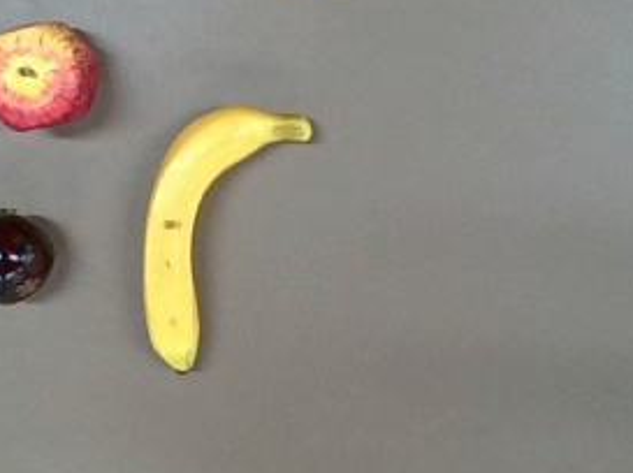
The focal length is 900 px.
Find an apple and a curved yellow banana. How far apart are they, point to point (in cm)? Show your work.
Apple: at (40, 73), depth ~ 54.4 cm
Curved yellow banana: at (221, 137), depth ~ 57.8 cm
Gap in the image plane ~ 11.3 cm
Depth gap = 57.8 - 54.4 = 3.4 cm
Straight-line distance = sqrt(gap in the image plane**2 + depth gap**2) = sqrt(11.3**2 + 3.4**2) = 11.8 cm
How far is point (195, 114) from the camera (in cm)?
60.7
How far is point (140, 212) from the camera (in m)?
0.620
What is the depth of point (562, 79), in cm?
59.6
